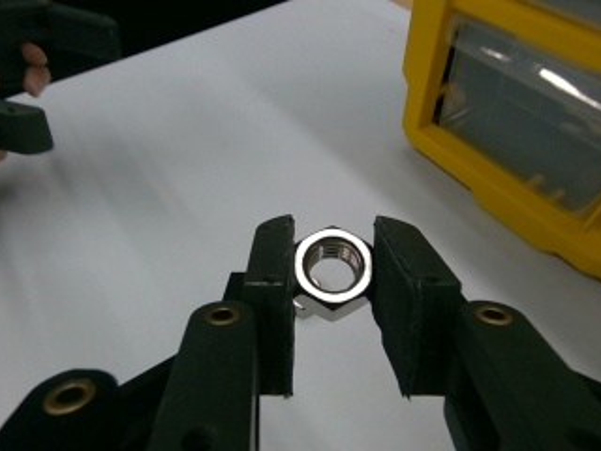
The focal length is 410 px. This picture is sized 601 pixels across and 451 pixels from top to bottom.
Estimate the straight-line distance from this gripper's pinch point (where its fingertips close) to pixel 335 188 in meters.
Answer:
0.184

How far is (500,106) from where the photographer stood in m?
0.241

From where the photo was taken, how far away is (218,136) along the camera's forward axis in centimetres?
33.6

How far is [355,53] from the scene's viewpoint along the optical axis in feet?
1.326

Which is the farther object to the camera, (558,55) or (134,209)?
(134,209)

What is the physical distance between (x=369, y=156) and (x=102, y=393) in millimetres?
277

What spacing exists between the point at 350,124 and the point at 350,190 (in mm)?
74

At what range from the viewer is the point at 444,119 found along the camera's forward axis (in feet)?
0.924

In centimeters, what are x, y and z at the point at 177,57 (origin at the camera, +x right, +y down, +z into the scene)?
(-12.6, -17.2, 41.5)

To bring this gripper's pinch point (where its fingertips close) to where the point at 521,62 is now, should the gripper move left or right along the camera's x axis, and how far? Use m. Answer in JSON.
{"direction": "right", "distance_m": 0.103}

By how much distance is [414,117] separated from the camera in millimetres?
285

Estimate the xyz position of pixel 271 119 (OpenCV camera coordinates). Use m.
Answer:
(-0.025, -0.090, 0.345)

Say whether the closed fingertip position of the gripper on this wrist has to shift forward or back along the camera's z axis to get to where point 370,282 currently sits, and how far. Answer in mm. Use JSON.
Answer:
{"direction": "back", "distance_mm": 23}

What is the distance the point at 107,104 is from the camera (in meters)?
0.371

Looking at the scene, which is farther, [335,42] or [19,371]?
[335,42]

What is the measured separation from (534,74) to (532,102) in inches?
0.97

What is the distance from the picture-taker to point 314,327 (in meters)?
0.228

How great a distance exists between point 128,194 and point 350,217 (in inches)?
6.41

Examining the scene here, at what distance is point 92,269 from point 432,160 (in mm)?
241

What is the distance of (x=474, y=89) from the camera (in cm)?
25.0

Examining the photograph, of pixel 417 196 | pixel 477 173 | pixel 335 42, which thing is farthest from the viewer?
pixel 335 42

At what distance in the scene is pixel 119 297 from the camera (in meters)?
0.246

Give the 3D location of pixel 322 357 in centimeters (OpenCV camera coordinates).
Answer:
(1.1, 7.0, 21.6)

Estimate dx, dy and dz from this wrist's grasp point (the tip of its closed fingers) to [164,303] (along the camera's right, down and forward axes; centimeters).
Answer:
(-9.0, 4.0, 13.0)

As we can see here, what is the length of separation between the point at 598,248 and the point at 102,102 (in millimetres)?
398

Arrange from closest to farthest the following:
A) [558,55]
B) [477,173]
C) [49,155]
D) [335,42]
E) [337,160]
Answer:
1. [558,55]
2. [477,173]
3. [337,160]
4. [49,155]
5. [335,42]

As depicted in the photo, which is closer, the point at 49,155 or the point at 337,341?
the point at 337,341
